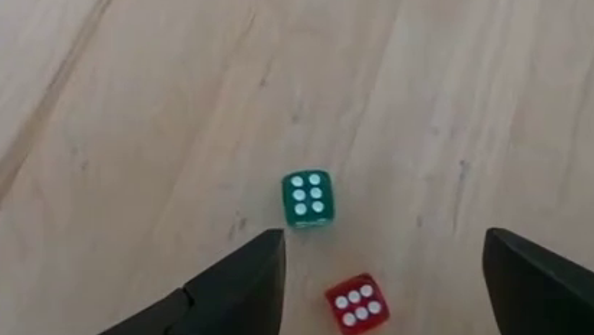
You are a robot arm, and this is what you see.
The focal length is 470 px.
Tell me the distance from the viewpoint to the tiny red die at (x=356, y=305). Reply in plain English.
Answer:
From the viewpoint of this photo, the tiny red die at (x=356, y=305) is 12.3 cm away.
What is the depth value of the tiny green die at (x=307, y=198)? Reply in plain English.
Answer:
Measured from the camera, the tiny green die at (x=307, y=198) is 13.0 cm away.
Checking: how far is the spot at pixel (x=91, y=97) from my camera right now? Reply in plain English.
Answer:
The camera is separated from the spot at pixel (x=91, y=97) by 15.4 cm.
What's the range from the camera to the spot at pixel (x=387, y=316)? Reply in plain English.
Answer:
From the viewpoint of this photo, the spot at pixel (x=387, y=316) is 12.2 cm away.
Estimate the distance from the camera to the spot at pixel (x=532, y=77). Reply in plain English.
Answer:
The depth of the spot at pixel (x=532, y=77) is 14.9 cm.
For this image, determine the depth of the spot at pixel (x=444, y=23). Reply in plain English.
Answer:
The range from the camera to the spot at pixel (x=444, y=23) is 15.6 cm.
